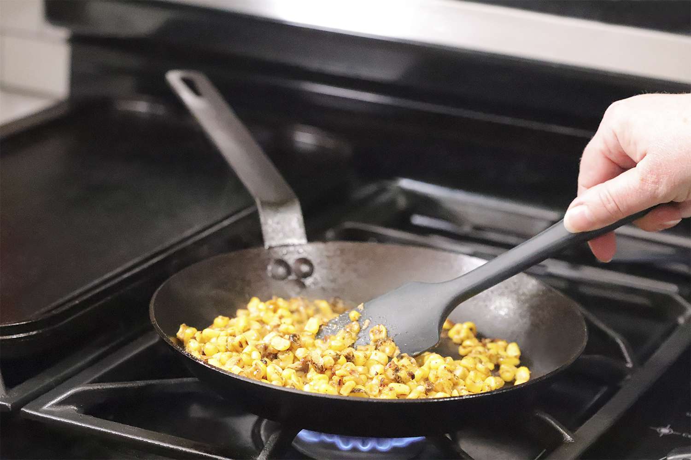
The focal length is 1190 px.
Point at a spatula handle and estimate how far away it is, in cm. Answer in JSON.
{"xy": [522, 260], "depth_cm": 67.2}
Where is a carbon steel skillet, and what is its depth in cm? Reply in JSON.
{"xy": [353, 284], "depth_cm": 79.4}
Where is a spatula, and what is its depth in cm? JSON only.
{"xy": [439, 299], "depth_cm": 69.4}
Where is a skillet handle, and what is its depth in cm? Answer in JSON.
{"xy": [243, 158], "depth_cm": 80.7}
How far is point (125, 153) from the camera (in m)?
0.960
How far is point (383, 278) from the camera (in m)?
0.794
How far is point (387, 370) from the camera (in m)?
0.659
